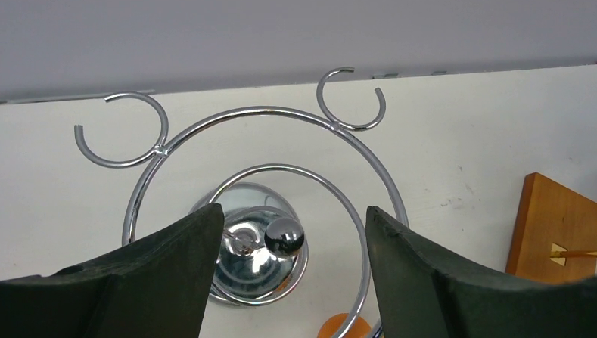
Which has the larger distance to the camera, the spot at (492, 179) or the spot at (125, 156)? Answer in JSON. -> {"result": "spot at (492, 179)"}
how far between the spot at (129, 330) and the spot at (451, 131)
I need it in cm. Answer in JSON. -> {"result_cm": 51.5}
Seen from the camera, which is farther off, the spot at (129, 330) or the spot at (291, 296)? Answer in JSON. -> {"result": "spot at (291, 296)"}
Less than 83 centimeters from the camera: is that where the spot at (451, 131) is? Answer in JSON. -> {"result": true}
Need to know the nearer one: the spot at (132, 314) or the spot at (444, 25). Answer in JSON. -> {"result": "spot at (132, 314)"}
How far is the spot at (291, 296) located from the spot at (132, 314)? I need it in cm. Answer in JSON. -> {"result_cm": 34.6}
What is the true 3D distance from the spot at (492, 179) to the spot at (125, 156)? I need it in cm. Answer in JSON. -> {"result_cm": 51.4}
